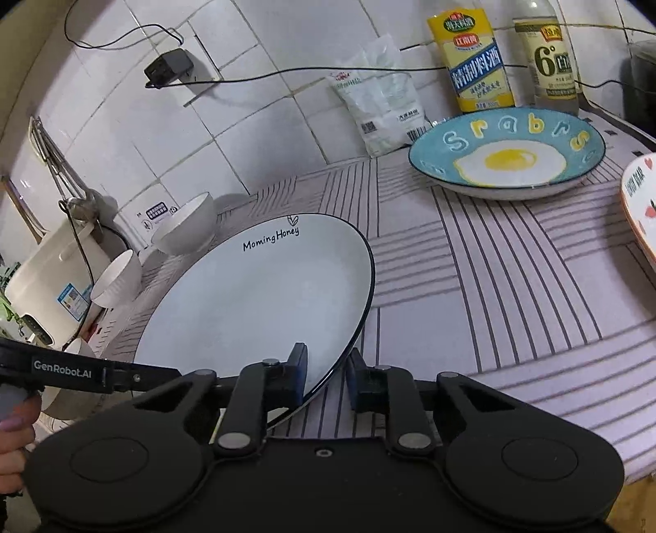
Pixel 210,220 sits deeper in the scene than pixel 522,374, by 30.0 centimetres.
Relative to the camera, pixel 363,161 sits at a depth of 40.0 centimetres.
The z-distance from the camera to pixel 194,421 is 6.7 centimetres.
